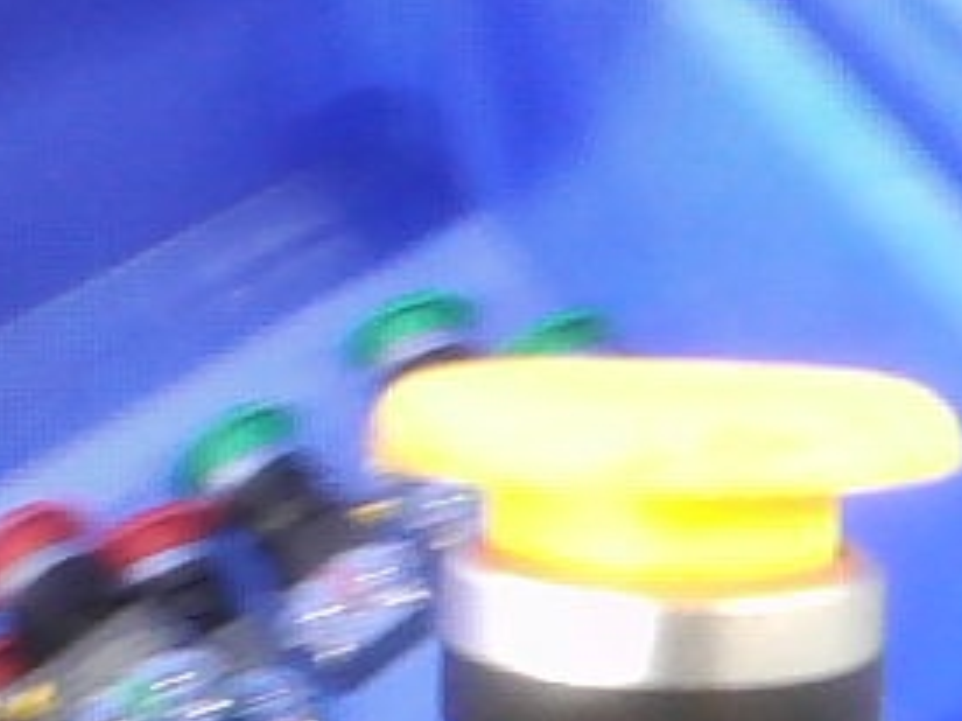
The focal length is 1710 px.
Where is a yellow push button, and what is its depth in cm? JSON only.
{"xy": [631, 474], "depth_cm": 10.0}
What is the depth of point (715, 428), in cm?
10.0
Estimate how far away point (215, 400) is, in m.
0.50
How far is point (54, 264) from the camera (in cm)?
49.6
